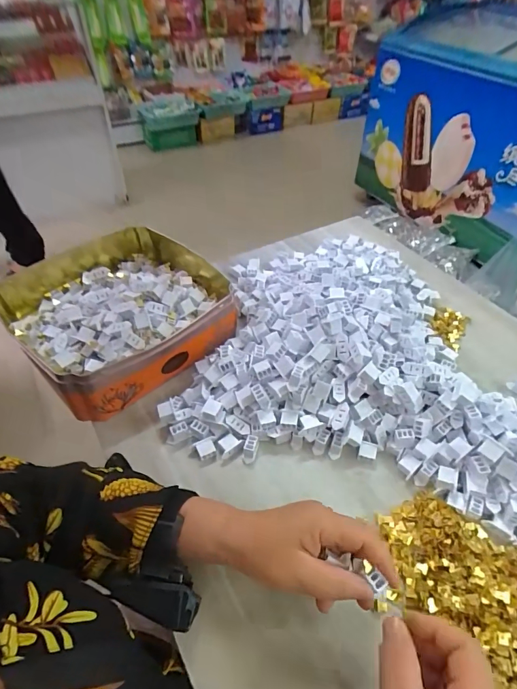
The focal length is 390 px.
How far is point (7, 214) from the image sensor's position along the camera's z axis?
1434 mm

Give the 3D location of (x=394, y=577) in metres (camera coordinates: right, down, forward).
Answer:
(0.100, 0.171, 0.280)

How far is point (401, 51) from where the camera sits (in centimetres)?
178.2

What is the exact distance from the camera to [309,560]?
286 mm

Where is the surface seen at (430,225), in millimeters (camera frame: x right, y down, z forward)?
(867, -598, 2007)

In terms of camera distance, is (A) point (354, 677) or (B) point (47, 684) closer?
(B) point (47, 684)

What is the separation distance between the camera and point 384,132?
1.974 metres

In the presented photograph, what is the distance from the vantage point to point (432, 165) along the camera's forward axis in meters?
1.851

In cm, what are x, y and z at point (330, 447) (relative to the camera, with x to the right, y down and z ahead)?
(8.1, 11.6, 43.5)

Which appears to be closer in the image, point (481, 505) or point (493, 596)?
point (493, 596)

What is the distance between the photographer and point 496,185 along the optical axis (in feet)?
5.185

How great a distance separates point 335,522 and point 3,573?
22.2 centimetres

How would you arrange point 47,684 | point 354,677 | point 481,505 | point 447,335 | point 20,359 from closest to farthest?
point 47,684, point 354,677, point 481,505, point 447,335, point 20,359

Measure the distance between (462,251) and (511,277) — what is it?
36.4 cm

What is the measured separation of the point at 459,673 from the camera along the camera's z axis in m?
0.229

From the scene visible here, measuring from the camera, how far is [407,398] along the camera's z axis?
1.372ft

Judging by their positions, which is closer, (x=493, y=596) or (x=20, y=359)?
(x=493, y=596)

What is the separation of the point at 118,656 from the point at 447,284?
0.648 metres

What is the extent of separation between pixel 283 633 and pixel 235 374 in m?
0.255

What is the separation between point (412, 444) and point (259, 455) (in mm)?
168

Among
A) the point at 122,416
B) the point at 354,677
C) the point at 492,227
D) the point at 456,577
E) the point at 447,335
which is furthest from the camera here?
the point at 492,227

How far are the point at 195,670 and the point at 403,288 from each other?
551 millimetres

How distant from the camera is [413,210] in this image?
2008mm
